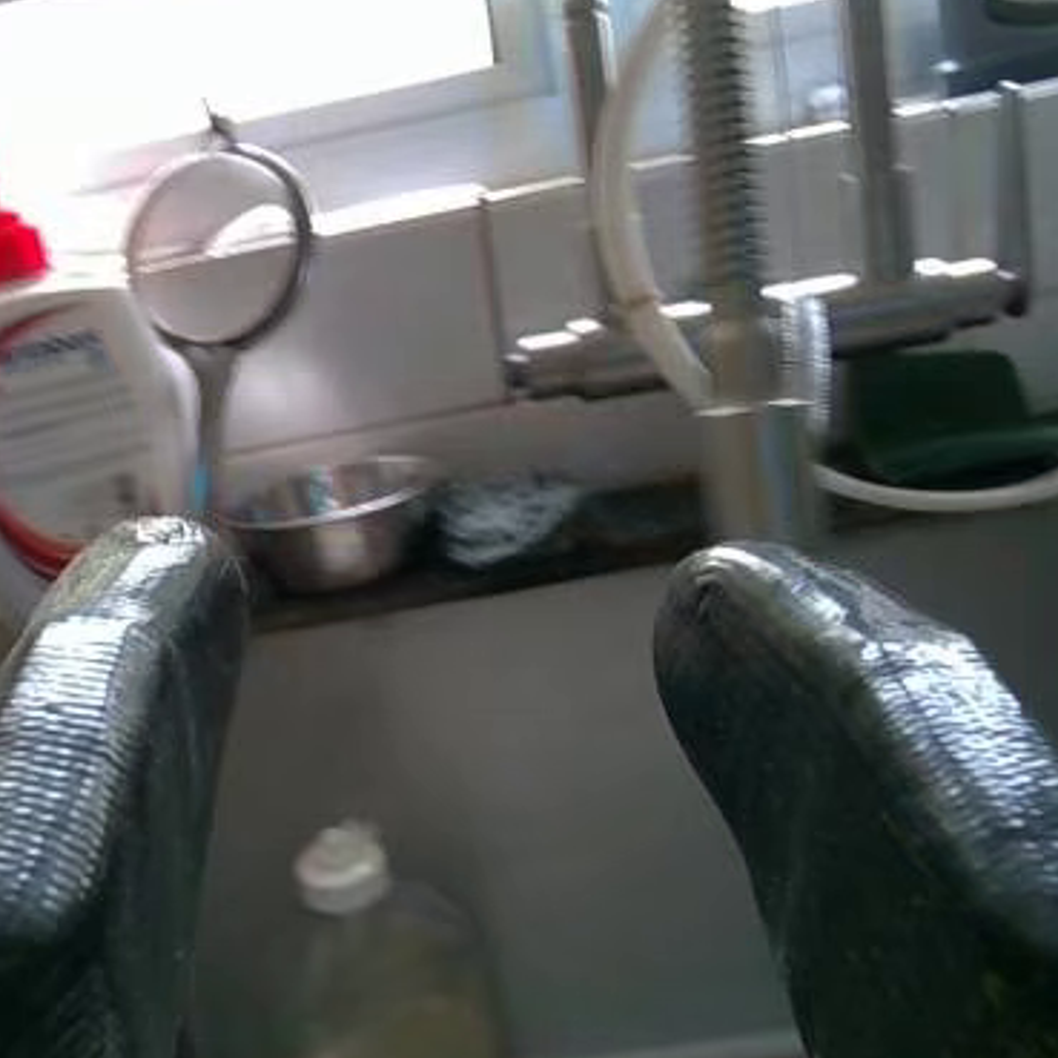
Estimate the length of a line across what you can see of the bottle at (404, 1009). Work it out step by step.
Actual span: about 7.8 cm
Edge pixels: (284, 1019), (496, 1003)
Apparent span = sqrt((496 - 284)^2 + (1019 - 1003)^2) = 213 px
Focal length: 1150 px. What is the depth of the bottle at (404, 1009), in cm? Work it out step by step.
Distance = focal length * actual span / apparent span = 1150 * 7.8 / 213 = 42.1 cm
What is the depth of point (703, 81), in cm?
23.0
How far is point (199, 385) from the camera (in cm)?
43.5
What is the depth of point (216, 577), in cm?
9.2
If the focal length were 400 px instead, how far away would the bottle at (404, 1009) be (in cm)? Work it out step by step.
Distance = focal length * actual span / apparent span = 400 * 7.8 / 213 = 14.6 cm
